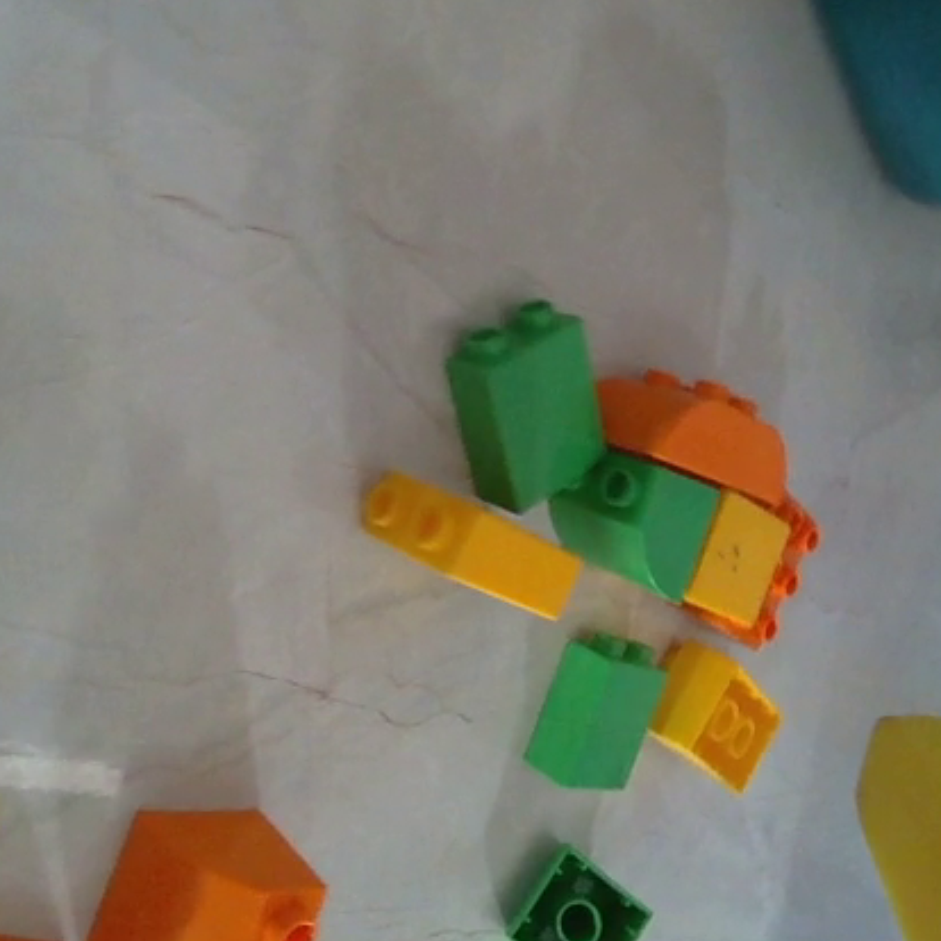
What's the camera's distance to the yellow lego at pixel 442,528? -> Roughly 17.8 cm
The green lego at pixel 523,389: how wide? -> Roughly 3.4 cm
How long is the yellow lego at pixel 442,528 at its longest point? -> Roughly 5.0 cm
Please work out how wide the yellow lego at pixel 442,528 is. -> Roughly 1.5 cm
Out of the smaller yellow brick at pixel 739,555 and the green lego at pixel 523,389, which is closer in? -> The green lego
